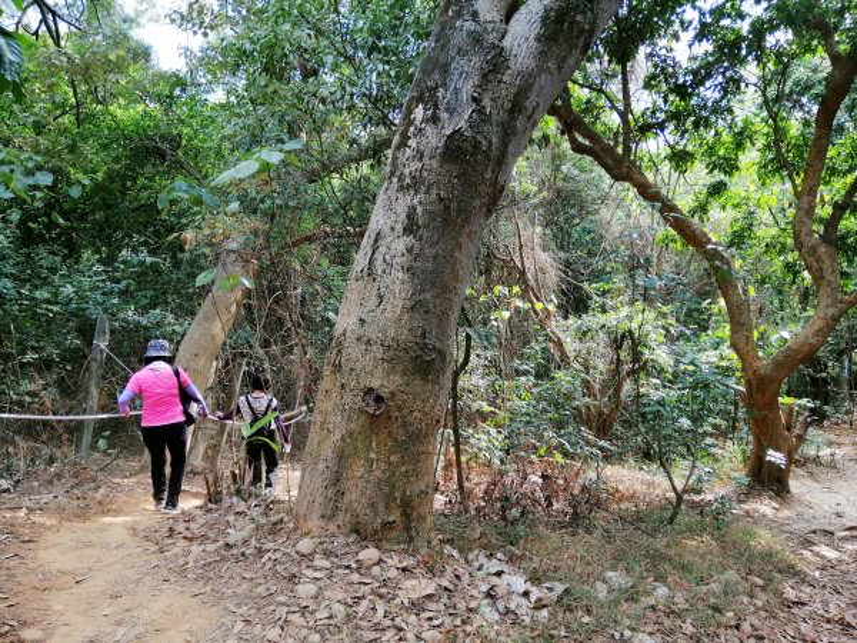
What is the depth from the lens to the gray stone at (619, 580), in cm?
428.1
